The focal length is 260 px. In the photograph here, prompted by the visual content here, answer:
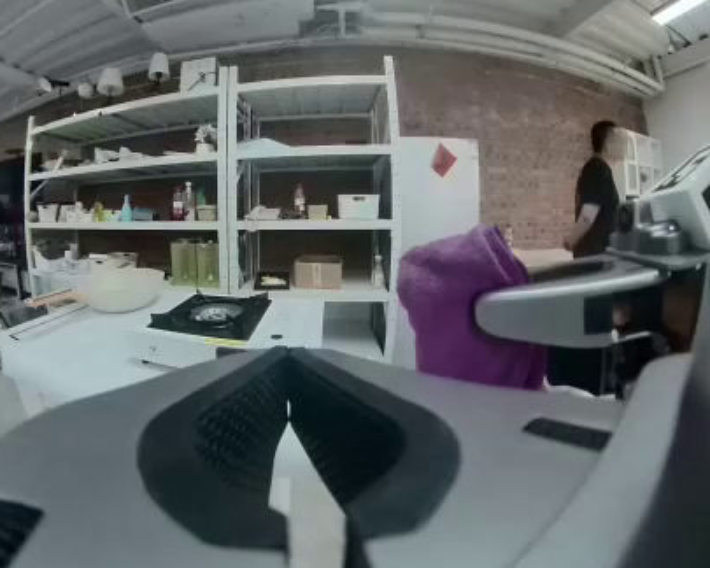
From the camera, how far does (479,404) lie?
0.070m

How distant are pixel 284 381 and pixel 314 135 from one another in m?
2.182

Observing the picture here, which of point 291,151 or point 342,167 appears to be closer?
point 291,151

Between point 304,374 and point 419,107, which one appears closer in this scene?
point 304,374

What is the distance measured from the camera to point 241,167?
56.57 inches

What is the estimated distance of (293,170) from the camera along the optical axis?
1.931 m

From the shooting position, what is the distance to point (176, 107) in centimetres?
125.9

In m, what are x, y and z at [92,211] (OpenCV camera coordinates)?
(-1.911, -0.447, 1.288)

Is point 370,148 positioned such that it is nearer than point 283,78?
Yes

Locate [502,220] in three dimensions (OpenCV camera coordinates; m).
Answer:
(1.356, -0.519, 2.349)

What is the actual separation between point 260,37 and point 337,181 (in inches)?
55.66

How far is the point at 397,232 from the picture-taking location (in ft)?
5.025

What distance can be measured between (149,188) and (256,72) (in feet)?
4.755

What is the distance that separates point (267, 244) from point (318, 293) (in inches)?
31.23

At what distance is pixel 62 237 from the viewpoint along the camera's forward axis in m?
1.601

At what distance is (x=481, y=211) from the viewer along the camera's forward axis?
229.9 centimetres

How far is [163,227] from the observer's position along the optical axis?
1.341 meters

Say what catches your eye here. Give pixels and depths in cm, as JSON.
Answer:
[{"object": "stove", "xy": [211, 316], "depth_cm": 51.9}, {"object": "cloth", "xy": [465, 305], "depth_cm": 17.0}]
